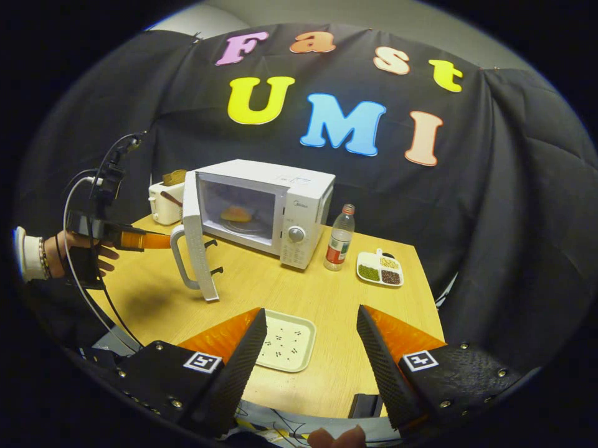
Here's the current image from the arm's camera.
Prompt: Does the spot at x=317, y=191 fall at a range of less than 1000 millimeters from the camera?
Response: Yes.

Prompt: Give me the depth of the spot at x=447, y=206. I need it in millimeters. No need to be exact.
Response: Around 709 millimeters.

Prompt: Say the depth of the spot at x=470, y=171. I need it in millimeters. No need to be exact.
Response: That's 613 millimeters.

Prompt: What's the depth of the spot at x=220, y=167 in this frame, in millimeters? No need to be exact.
Response: The camera is 632 millimeters from the spot at x=220, y=167.

Prompt: please estimate depth for the spot at x=265, y=361
I need it in millimeters. No need to be exact.
Response: I'd say 292 millimeters.

Prompt: Which has the lower depth value, the spot at x=262, y=128 or the spot at x=217, y=346?
Response: The spot at x=217, y=346.

